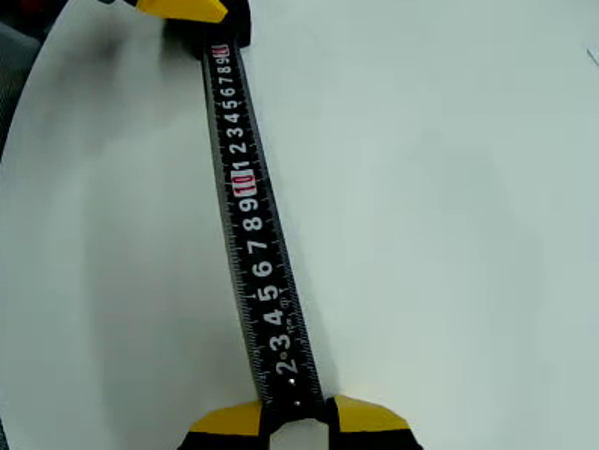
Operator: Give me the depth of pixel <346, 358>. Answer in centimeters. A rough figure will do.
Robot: about 12 centimeters
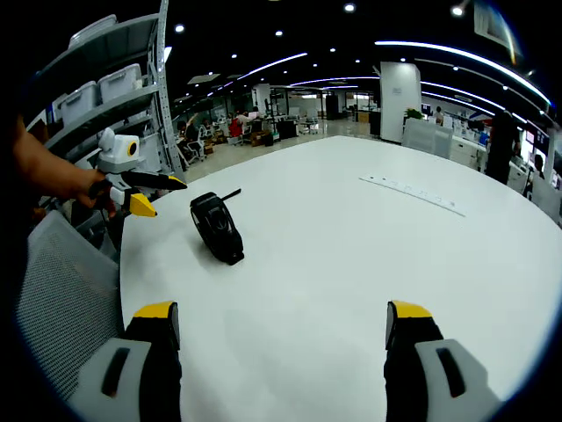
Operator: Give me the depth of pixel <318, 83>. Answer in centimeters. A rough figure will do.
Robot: about 510 centimeters
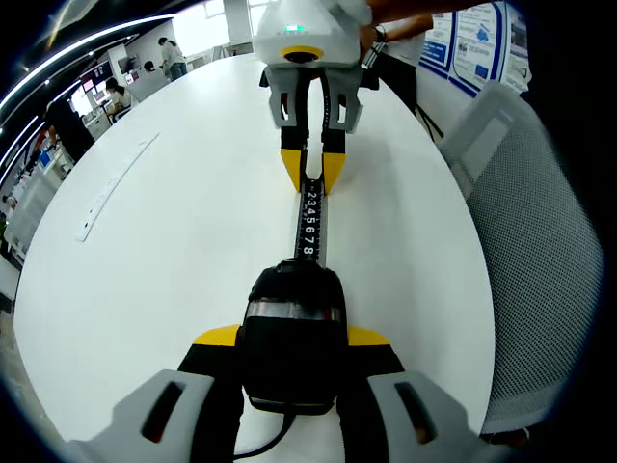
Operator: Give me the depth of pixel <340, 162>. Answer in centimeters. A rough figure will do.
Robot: about 18 centimeters
